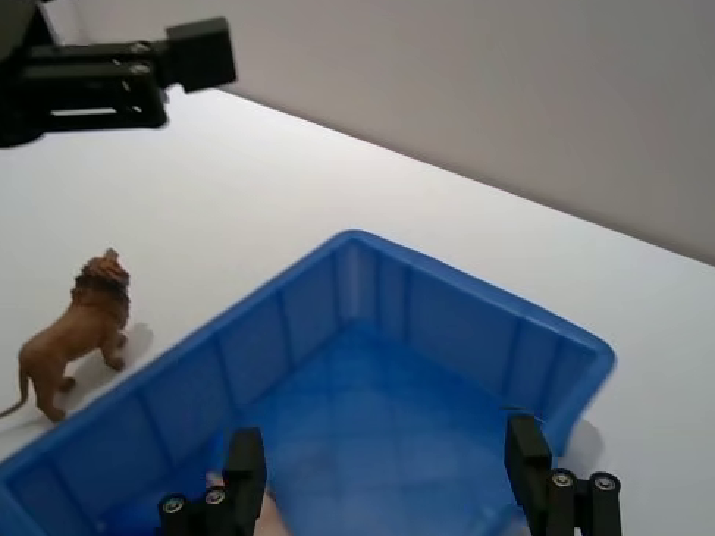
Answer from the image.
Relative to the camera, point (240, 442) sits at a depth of 0.161 m.
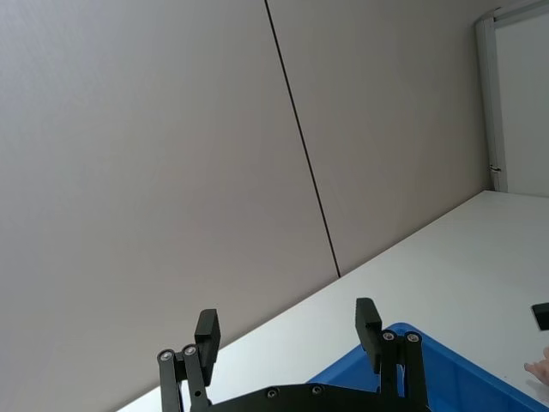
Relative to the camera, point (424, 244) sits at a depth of 0.633 m.
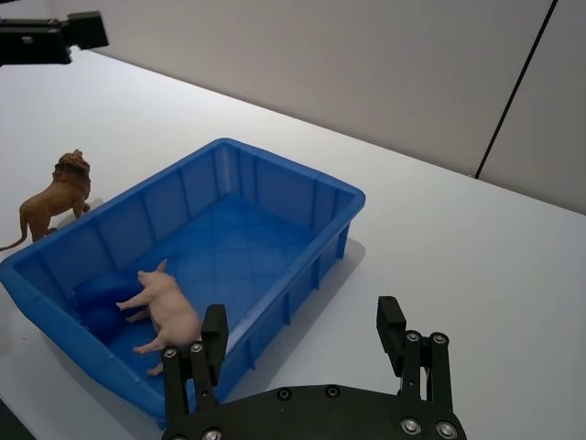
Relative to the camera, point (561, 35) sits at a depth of 0.367 m.
